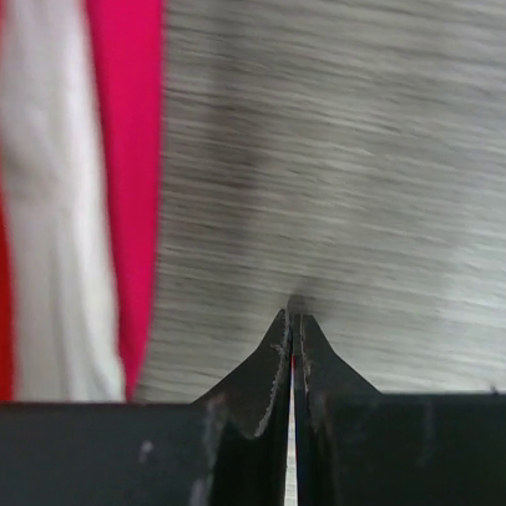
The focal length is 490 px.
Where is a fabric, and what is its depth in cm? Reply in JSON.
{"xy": [44, 105], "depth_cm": 12.3}
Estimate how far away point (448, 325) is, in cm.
14.9
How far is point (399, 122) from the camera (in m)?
0.13
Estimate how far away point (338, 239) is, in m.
0.14
